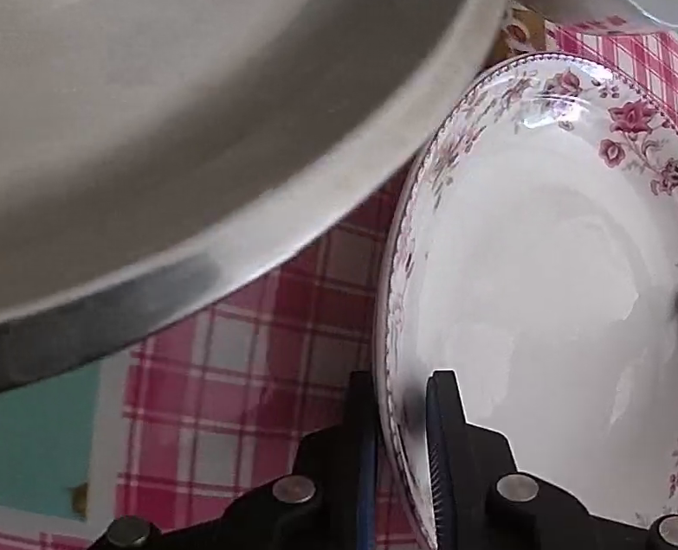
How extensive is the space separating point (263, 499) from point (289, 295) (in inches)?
2.21

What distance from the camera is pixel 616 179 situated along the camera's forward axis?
0.575 ft

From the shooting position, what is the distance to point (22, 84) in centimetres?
8.0

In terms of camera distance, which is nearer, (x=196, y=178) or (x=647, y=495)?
(x=196, y=178)

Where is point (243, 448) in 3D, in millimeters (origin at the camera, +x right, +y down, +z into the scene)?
(-22, 40, 116)

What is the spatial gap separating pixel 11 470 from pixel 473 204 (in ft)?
0.448

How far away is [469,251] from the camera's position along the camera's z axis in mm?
147

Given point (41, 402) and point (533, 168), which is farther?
point (533, 168)

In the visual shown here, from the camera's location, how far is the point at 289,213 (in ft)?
0.206

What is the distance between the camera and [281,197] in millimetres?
63

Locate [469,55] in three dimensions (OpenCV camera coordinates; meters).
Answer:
(0.021, -0.036, 0.079)

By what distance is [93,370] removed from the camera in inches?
4.08

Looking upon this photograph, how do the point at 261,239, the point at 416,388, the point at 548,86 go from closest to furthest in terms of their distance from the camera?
the point at 261,239
the point at 416,388
the point at 548,86

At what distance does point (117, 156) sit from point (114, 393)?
5.0 centimetres

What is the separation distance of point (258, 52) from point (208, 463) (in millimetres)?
88

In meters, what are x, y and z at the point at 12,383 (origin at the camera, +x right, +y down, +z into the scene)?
(-0.034, 0.011, 0.047)

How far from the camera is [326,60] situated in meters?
0.093

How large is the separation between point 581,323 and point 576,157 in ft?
0.189

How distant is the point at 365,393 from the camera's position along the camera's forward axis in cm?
11.1

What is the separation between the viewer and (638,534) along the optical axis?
0.224 ft

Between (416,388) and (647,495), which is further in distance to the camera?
(647,495)

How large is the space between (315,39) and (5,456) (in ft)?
0.352

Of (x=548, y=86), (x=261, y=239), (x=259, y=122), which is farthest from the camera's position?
(x=548, y=86)
